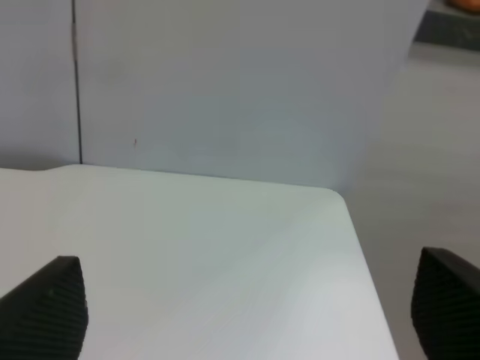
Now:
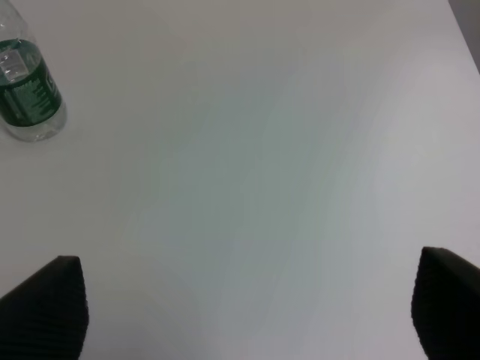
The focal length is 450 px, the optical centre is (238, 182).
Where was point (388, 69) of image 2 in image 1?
[298, 288]
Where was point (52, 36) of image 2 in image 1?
out of view
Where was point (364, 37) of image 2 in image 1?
[277, 253]
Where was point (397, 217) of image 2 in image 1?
out of view
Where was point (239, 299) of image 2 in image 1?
out of view
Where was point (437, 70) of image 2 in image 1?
[341, 292]
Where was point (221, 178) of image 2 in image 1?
out of view
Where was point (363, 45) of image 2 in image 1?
[276, 261]
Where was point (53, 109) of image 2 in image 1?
out of view
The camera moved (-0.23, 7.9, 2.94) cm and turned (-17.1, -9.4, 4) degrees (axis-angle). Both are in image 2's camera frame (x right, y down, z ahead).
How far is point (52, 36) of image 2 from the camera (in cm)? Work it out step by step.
Same point in image 1: out of view, so can't triangulate
Depth ~ 48.6 cm
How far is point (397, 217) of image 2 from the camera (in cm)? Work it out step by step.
Same point in image 1: out of view, so can't triangulate
Depth ~ 38.3 cm
